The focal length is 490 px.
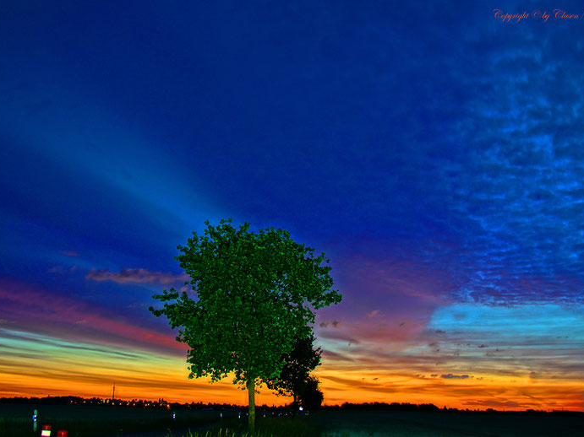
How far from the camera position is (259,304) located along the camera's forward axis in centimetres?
3417

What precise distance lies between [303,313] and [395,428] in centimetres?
3485

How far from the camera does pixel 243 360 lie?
110 feet

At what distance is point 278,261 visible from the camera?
35583 millimetres

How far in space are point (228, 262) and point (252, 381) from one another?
8.48m

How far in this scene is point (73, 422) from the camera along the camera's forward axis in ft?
138

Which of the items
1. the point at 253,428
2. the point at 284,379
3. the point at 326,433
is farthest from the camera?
the point at 284,379

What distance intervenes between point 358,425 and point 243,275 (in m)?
41.2

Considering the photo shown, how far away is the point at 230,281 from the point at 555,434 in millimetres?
50888

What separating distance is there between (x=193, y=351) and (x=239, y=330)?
3.77 m

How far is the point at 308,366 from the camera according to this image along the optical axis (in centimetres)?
6434

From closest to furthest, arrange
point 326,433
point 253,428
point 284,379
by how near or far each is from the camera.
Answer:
point 253,428
point 326,433
point 284,379

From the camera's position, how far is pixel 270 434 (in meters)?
29.6

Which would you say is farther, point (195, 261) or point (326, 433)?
point (326, 433)

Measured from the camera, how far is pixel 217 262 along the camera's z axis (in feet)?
113

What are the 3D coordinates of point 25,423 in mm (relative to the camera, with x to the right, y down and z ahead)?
(-18071, 14014, 32655)

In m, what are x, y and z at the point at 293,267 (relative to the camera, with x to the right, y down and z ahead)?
(0.09, 3.64, 35.86)

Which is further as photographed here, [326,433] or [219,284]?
[326,433]

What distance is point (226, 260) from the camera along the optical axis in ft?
114

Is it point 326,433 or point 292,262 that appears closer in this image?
point 292,262

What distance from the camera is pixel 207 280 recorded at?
34738 millimetres

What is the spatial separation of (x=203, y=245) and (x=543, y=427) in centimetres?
7204

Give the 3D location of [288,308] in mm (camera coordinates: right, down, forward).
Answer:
(-277, 6582, 35864)
